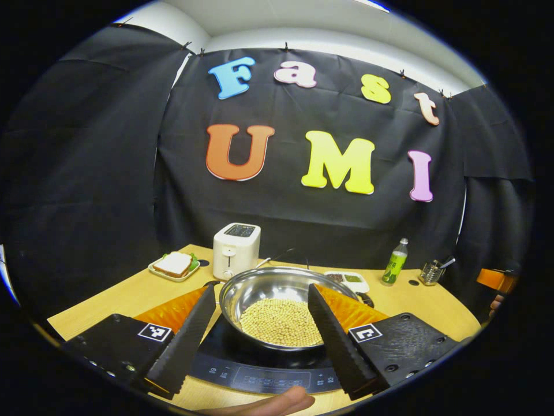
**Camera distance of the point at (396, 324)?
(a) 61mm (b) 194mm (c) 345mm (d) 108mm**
(a)

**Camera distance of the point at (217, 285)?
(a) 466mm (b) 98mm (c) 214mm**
(a)

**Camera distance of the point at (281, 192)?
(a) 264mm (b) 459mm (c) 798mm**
(c)

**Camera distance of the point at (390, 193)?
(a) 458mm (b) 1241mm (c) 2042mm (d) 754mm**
(d)

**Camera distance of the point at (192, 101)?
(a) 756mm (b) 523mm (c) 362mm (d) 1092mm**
(a)

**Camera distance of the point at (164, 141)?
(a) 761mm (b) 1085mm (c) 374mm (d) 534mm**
(a)

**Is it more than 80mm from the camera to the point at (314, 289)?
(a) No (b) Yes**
(b)

